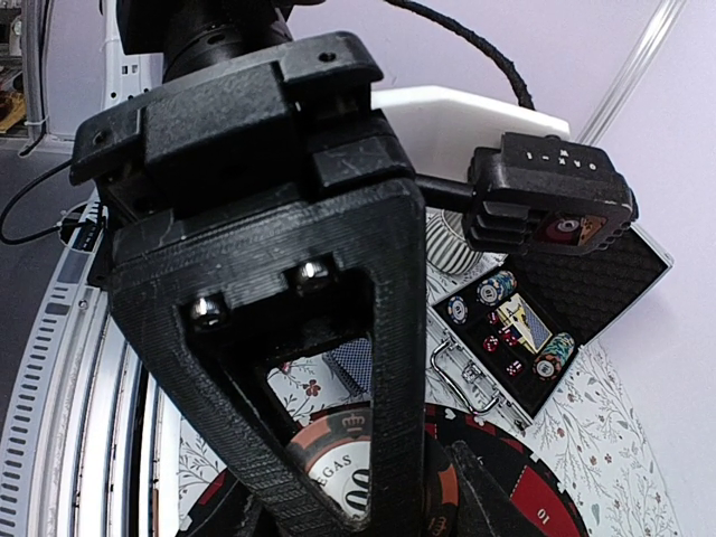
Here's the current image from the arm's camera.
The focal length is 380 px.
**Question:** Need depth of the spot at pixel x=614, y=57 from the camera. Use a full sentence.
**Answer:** The spot at pixel x=614, y=57 sits 555 millimetres from the camera.

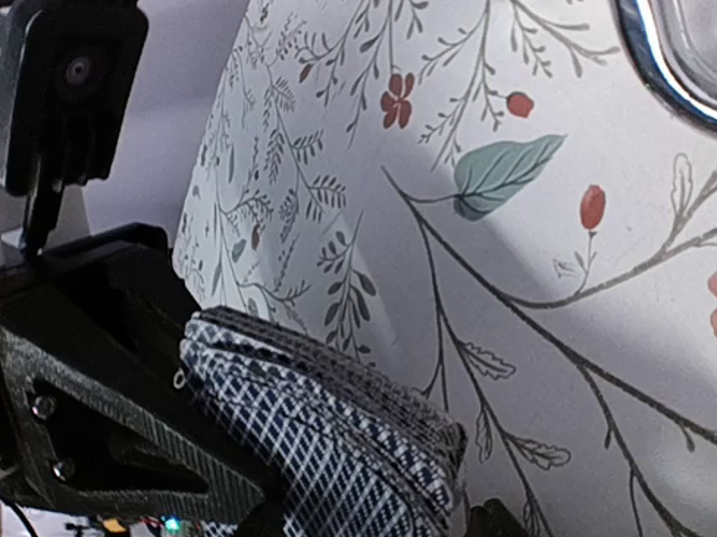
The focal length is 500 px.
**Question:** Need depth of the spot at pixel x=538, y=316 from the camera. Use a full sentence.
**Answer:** The spot at pixel x=538, y=316 sits 93 millimetres from the camera.

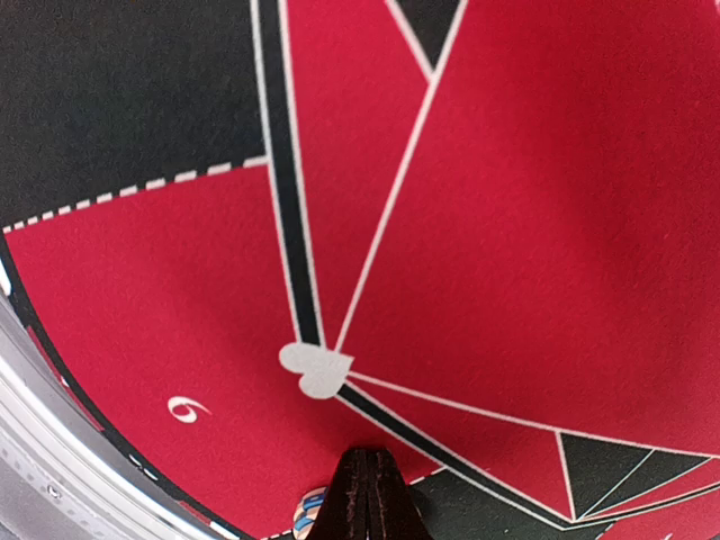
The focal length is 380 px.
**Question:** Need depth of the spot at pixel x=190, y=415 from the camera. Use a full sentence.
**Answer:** The spot at pixel x=190, y=415 sits 94 millimetres from the camera.

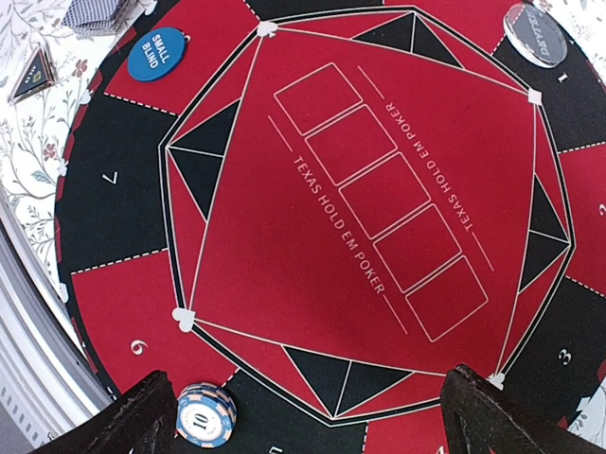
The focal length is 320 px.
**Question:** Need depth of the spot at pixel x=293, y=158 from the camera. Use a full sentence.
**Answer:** The spot at pixel x=293, y=158 sits 190 millimetres from the camera.

